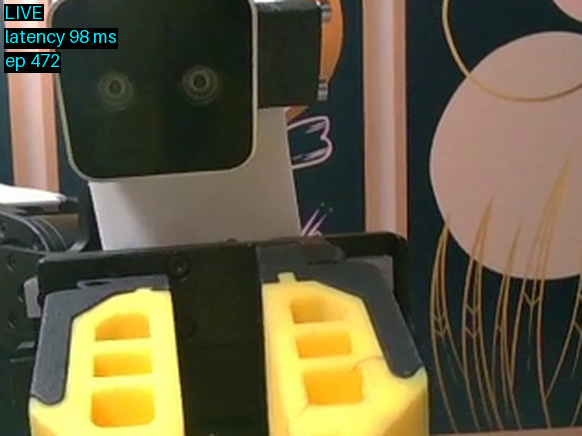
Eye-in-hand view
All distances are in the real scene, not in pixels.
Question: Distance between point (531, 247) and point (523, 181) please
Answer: Looks like 6.9 cm.

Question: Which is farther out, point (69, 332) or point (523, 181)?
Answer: Point (523, 181) is farther.

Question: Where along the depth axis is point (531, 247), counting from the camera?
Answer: The camera is 79.1 cm from point (531, 247).

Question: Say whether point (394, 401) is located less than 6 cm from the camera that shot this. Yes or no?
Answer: no

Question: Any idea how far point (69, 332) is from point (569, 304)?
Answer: Just about 74.6 cm.

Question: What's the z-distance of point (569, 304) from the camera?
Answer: Looks like 80.0 cm.

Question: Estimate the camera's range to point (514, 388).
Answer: Around 79.0 cm.

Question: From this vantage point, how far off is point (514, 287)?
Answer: 78.9 cm.

